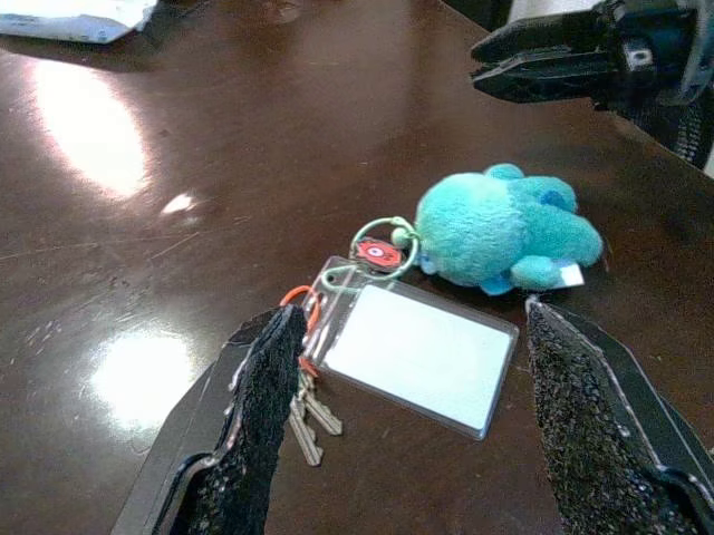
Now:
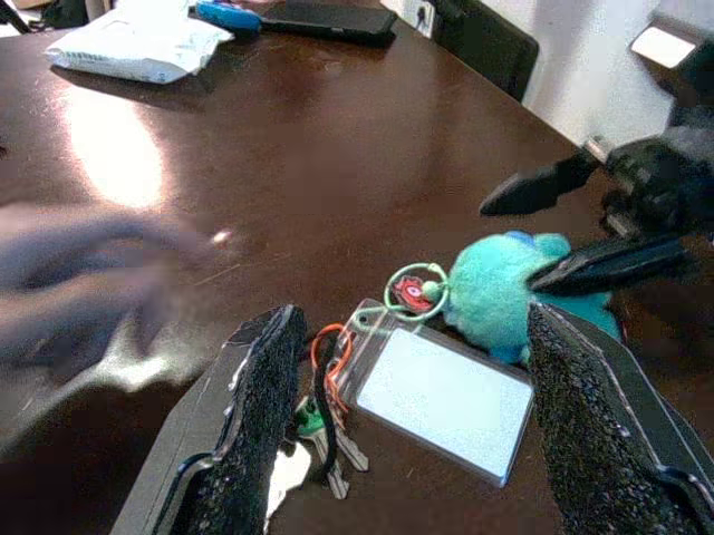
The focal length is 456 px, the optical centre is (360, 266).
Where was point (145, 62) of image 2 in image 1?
[82, 20]
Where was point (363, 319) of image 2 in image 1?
[330, 278]
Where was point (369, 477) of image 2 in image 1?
[344, 440]
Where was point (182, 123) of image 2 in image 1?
[128, 84]
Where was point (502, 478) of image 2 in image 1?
[481, 431]
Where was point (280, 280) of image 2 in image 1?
[242, 245]
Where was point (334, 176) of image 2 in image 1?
[295, 130]
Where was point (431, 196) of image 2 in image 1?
[399, 143]
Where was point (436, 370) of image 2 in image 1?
[409, 326]
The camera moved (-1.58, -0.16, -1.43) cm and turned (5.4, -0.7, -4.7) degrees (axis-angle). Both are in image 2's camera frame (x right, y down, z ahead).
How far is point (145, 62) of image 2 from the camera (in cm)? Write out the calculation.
Match in image 1: (82, 20)
Lens distortion: small
With the camera's turn undone = (82, 20) rotated by (-5.4, 0.7, 4.7) degrees = (120, 54)
Parallax in x = 120 − 145 = -25 px
Pixels from centre = 120 − 360 = -240 px
Depth = (focal length × move right − pixels from centre × move ahead) / parallax = (456 × (-1.58) − (-240) × (-1.43)) / (-25) = (-720.48 − 343.2) / (-25) = -1063.68 / (-25) = 42.5 cm
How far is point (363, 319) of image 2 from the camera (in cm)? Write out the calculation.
Match in image 1: (330, 278)
Lens distortion: small
With the camera's turn undone = (330, 278) rotated by (-5.4, 0.7, 4.7) degrees = (333, 319)
Parallax in x = 333 − 363 = -30 px
Pixels from centre = 333 − 360 = -27 px
Depth = (focal length × move right − pixels from centre × move ahead) / parallax = (456 × (-1.58) − (-27) × (-1.43)) / (-30) = (-720.48 − 38.61) / (-30) = -759.09 / (-30) = 25.3 cm
